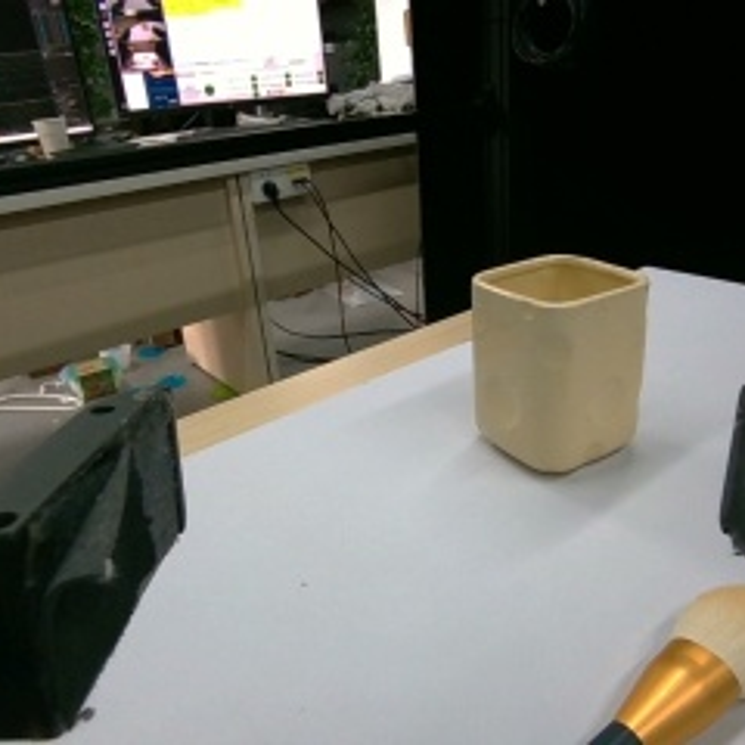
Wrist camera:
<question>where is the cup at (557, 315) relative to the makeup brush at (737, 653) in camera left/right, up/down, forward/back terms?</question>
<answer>43 mm left, then 135 mm up, then 105 mm forward.</answer>
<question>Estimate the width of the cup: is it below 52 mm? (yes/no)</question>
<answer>No.</answer>
